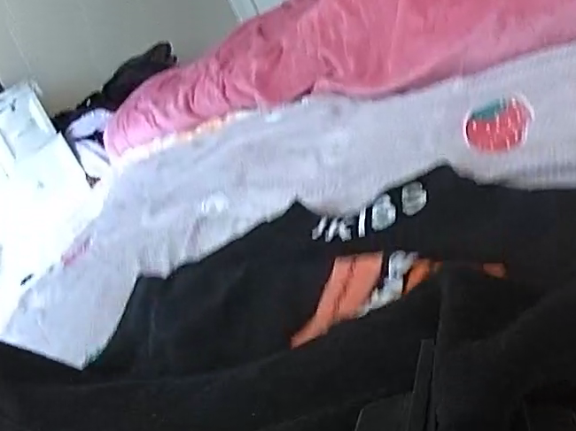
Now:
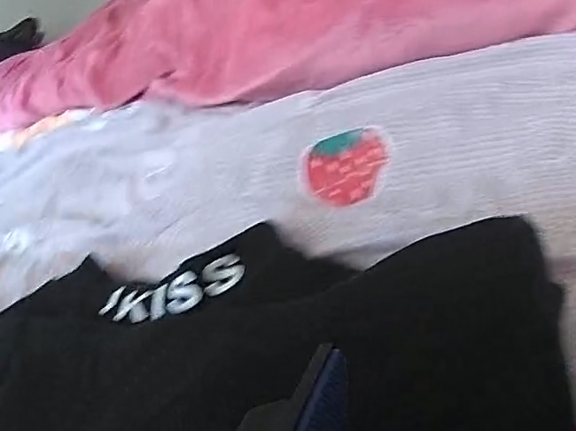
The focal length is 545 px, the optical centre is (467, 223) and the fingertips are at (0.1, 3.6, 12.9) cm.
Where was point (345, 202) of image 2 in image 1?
[501, 149]
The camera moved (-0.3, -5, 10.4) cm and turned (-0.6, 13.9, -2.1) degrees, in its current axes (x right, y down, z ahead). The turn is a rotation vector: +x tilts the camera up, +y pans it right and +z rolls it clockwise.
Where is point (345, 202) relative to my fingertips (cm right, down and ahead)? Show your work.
Same point in image 1: (501, 149)
Lens distortion: small
With the camera's turn undone = (501, 149) rotated by (0.6, -13.9, 2.1) degrees = (371, 141)
Parallax in y = 141 - 202 = -61 px
Pixels from centre = 141 - 223 = -82 px
Depth = (focal length · move down - pixels from centre · move ahead) / parallax = (545 · (-5) - (-82) · 10.4) / (-61) = (-2725 - (-852.8)) / (-61) = -1872.2 / (-61) = 30.7 cm
Right of the camera = (x - centre x) · depth / focal length = (345 - 467) · 30.7 / 545 = -6.9 cm
Down from the camera = (y - centre y) · depth / focal length = (202 - 223) · 30.7 / 545 = -1.2 cm
Offset = (right, down, depth) - fingertips = (-6.9, -1.2, 30.7) - (0.1, 3.6, 12.9) = (-7.0, -4.8, 17.8) cm
If I closed now, would that point be between the fingertips? no
